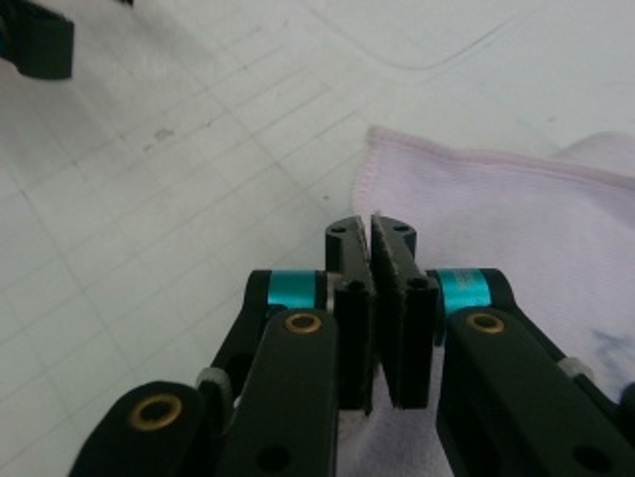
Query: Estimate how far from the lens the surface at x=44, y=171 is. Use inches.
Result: 7.5 inches.
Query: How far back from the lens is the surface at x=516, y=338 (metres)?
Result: 0.065 metres.
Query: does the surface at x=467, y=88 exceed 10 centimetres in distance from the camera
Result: Yes.
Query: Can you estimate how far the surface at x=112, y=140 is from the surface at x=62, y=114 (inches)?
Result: 1.2 inches.
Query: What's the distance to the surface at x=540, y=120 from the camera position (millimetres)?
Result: 209 millimetres.
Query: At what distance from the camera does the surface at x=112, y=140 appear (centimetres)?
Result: 20.0 centimetres.
